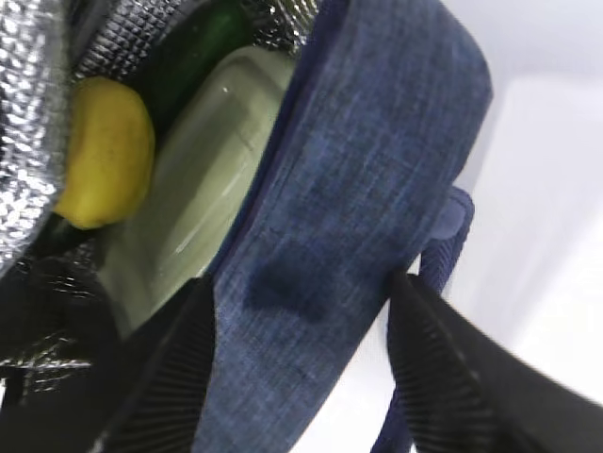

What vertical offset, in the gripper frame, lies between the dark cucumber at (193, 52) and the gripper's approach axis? In the gripper's frame, the dark cucumber at (193, 52) sits relative to its pointing line, up or down, at 4.7 cm up.
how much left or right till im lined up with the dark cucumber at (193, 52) Laterally, the dark cucumber at (193, 52) lies away from the gripper tips by 5.3 cm to the left.
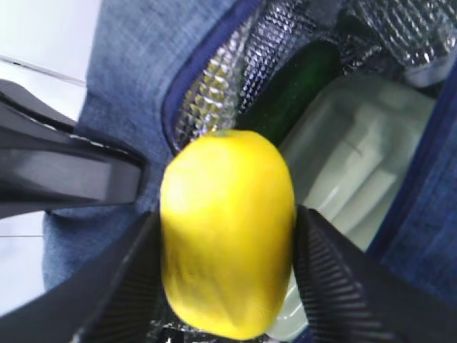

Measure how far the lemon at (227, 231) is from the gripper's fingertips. The Euclidean distance from the gripper fingertips to the lemon at (227, 231) is 2.1 cm.
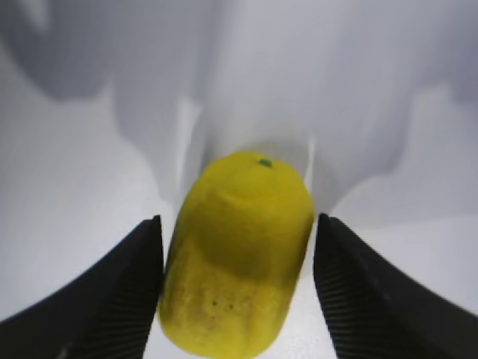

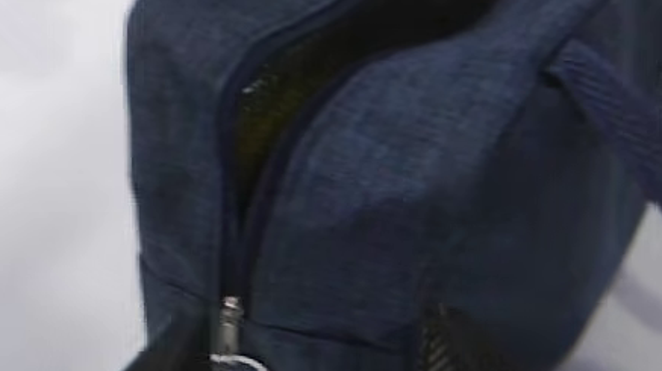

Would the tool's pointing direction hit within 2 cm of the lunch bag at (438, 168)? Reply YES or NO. NO.
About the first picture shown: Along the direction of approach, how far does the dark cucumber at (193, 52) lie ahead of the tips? The remaining forward travel before the fingers are even with the dark cucumber at (193, 52) is 16.5 cm.
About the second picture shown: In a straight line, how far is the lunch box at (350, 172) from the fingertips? The lunch box at (350, 172) is located 7.6 cm from the end effector's fingertips.
